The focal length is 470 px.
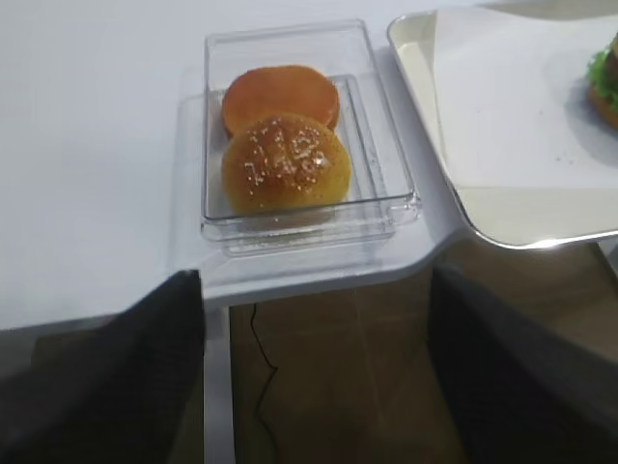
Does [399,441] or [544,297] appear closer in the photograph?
[399,441]

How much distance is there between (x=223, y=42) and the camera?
18.61 inches

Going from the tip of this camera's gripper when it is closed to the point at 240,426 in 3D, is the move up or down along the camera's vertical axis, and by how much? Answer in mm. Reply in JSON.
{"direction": "down", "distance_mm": 468}

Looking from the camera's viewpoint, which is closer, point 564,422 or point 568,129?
point 564,422

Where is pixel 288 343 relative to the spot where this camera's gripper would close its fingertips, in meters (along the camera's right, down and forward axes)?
(-0.056, 0.308, 1.070)

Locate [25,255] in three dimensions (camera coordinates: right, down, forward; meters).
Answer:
(-0.202, 0.032, 0.339)

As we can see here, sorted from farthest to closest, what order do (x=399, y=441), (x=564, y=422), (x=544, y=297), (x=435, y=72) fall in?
(x=544, y=297), (x=399, y=441), (x=435, y=72), (x=564, y=422)

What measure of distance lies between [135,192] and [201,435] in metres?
0.850

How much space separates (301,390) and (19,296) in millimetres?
904

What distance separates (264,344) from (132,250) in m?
0.914

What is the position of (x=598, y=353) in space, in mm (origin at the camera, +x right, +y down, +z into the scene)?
(699, 347, 1158)

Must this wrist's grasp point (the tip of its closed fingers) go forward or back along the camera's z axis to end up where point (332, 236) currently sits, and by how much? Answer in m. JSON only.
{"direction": "forward", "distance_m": 0.200}

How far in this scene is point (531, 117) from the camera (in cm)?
38.7

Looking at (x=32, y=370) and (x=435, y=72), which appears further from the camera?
(x=435, y=72)

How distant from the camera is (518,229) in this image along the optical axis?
327 millimetres

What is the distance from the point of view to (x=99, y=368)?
72mm

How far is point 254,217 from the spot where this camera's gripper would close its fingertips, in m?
0.171

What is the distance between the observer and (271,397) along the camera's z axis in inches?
44.15

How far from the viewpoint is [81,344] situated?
81 mm

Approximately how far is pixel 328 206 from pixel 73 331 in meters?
0.190

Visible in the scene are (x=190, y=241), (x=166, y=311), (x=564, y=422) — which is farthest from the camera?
(x=190, y=241)

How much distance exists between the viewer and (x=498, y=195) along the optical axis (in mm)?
345

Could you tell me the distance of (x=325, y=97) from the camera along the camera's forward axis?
385 millimetres

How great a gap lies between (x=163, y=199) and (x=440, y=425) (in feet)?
3.131

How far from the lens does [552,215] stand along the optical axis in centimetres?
33.3

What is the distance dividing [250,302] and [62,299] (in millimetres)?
124

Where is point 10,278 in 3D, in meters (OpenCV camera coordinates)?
(-0.207, 0.047, 0.329)
